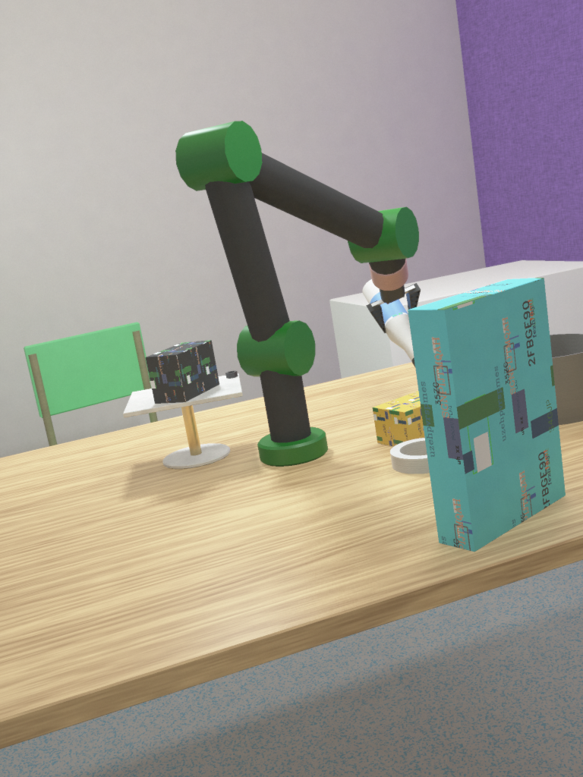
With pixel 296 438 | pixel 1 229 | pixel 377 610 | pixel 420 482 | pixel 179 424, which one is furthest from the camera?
pixel 1 229

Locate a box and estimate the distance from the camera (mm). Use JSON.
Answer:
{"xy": [488, 409], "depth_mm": 980}

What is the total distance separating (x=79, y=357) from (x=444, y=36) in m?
2.826

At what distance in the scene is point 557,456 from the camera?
1.080 meters

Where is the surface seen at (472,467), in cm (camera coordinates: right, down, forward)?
(20.7, 9.0, 96.7)

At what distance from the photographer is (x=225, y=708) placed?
2091 millimetres

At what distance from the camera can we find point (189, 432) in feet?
5.039

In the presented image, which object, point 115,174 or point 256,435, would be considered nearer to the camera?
point 256,435

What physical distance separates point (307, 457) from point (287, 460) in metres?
0.034

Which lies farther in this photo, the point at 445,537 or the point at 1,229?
the point at 1,229

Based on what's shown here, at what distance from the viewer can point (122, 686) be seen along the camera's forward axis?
0.827m

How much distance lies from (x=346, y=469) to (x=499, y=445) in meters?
0.392

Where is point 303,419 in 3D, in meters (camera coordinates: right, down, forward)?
(0.020, 0.053, 1.433)

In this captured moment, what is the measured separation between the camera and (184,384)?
4.721ft

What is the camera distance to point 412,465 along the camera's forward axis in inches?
50.15

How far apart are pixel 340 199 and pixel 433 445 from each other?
1.967 ft

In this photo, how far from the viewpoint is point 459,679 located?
204.9 cm

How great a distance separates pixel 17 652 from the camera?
3.020ft
